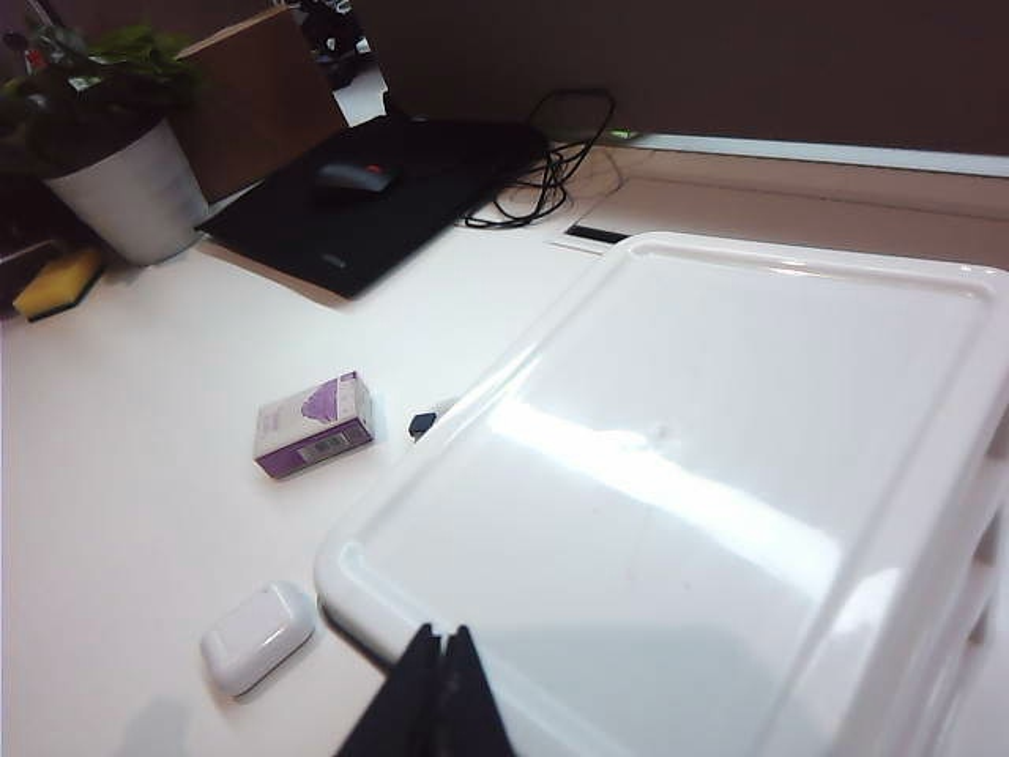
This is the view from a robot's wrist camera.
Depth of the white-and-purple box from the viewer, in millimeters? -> 468 millimetres
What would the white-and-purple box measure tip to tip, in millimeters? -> 81 millimetres
